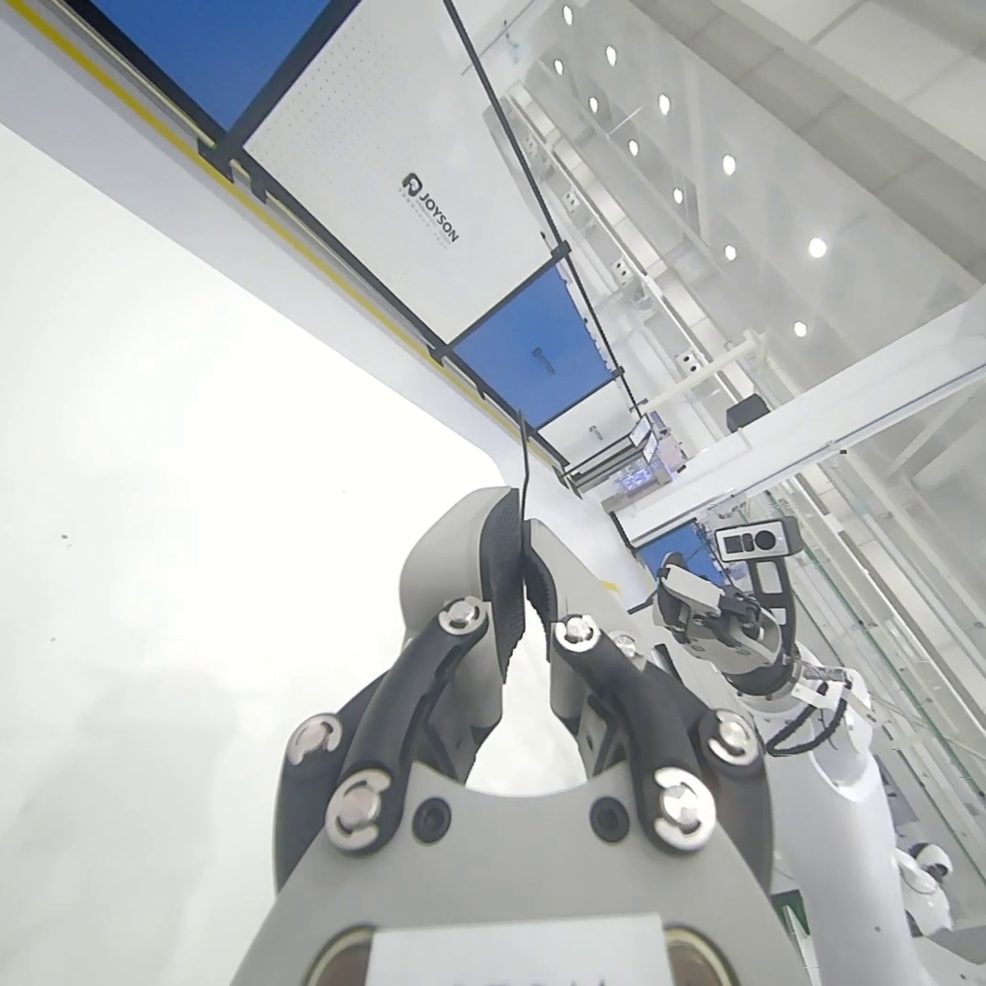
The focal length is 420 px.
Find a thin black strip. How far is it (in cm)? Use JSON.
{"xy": [562, 251], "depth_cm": 228.7}
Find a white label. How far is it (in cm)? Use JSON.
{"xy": [591, 950], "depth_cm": 4.6}
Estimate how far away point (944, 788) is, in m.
4.014
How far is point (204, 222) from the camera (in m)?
1.422
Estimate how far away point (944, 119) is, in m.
2.367
